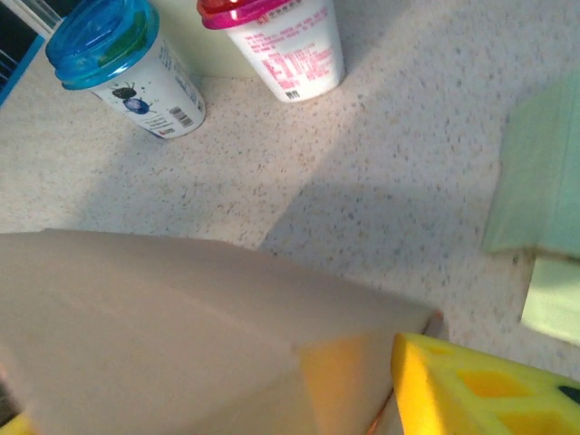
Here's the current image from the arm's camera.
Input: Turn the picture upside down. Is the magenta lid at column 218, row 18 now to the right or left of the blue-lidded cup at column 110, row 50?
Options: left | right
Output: left
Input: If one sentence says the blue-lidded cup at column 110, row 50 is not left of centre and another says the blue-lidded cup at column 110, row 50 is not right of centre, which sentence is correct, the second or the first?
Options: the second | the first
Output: the second
